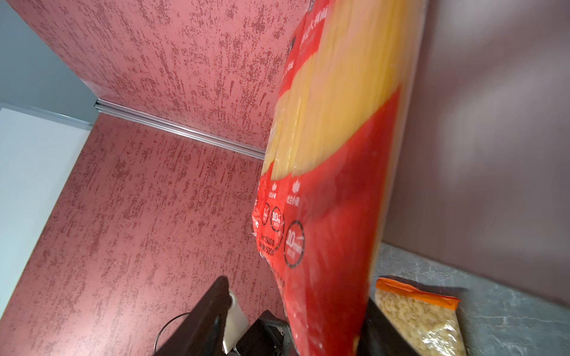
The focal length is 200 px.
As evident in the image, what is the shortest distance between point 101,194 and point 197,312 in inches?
34.49

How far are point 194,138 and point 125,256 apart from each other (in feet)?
1.530

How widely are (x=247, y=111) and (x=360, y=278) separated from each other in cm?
62.0

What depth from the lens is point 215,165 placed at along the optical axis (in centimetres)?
85.0

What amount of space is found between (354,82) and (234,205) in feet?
2.635

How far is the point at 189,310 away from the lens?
0.709 m

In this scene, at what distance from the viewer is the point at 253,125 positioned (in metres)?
0.715

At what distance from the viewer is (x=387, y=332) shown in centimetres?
6.2

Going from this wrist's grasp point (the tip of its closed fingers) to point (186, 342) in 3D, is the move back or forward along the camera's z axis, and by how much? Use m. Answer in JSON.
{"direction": "back", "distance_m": 0.035}

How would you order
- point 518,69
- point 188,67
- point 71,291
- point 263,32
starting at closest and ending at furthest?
1. point 518,69
2. point 263,32
3. point 188,67
4. point 71,291

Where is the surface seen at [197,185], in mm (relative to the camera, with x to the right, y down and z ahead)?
(-341, 48, 810)

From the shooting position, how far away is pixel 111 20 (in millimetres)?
405

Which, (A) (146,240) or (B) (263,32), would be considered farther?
(A) (146,240)

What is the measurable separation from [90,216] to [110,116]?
35.4 centimetres

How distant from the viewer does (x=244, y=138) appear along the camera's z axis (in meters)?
0.823

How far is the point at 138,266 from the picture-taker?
2.268ft

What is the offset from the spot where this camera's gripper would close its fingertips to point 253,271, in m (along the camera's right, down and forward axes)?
(-0.110, 0.319, 0.709)

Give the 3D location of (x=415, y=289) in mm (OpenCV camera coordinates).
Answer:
(273, 222, 408)

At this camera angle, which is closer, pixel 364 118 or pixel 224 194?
pixel 364 118

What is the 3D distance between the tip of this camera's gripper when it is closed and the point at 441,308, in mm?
404

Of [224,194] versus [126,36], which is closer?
[126,36]

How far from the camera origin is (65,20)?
42.5 cm

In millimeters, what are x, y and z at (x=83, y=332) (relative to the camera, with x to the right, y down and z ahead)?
(-606, 459, 613)

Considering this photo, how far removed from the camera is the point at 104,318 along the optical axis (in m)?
0.634

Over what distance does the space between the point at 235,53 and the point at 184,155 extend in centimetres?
52.1

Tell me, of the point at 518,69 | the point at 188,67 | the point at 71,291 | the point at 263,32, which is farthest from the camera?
the point at 71,291

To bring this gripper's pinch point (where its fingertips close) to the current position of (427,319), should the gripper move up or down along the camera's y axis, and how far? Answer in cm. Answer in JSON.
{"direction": "down", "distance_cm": 19.4}
